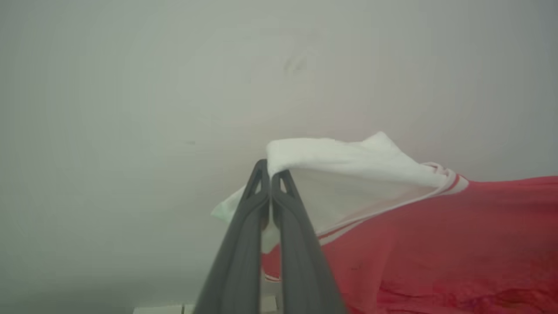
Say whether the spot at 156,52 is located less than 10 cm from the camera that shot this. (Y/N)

N

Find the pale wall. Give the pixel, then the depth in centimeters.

130,87, 22 cm

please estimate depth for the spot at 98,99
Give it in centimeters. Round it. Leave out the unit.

22

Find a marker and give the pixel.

marker not visible

